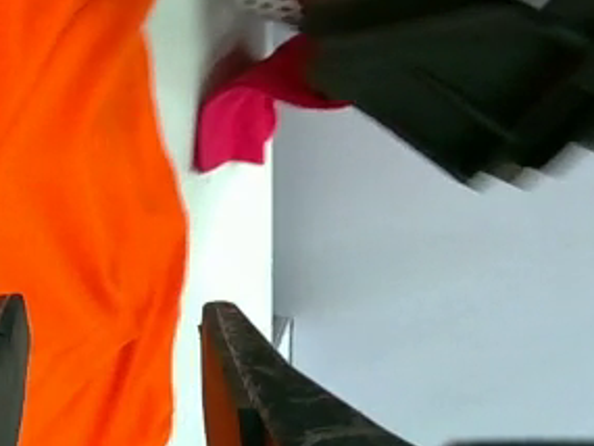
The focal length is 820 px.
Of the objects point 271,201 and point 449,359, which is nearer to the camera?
point 271,201

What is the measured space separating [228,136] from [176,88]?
10.0 cm

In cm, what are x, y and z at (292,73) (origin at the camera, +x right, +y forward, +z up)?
(-0.4, 53.7, 9.6)

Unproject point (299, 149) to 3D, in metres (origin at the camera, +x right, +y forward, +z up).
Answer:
(-0.001, 0.815, 0.072)

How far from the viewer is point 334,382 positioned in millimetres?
975

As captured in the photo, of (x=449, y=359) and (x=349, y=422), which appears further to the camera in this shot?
(x=449, y=359)

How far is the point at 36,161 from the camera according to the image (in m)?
0.279

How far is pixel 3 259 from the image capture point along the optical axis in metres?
0.271

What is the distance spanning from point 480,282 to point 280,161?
23.3 cm

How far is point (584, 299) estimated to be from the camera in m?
0.850

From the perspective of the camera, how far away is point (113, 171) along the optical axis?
1.196 ft

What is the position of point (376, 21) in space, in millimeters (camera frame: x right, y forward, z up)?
(29, 325, 77)

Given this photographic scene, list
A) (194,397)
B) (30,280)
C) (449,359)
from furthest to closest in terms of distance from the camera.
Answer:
(449,359) > (194,397) > (30,280)

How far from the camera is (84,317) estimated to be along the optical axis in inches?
13.86

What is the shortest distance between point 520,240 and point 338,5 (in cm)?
55.0

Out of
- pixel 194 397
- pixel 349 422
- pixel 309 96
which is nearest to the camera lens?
pixel 349 422

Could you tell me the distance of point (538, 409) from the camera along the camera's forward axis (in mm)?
929

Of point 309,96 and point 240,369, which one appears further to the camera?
point 309,96

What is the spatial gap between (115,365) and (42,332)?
92mm

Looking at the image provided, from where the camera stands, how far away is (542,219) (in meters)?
0.815

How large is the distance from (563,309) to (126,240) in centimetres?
58.4

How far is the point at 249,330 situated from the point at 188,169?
388mm

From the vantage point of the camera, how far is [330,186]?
2.732 ft
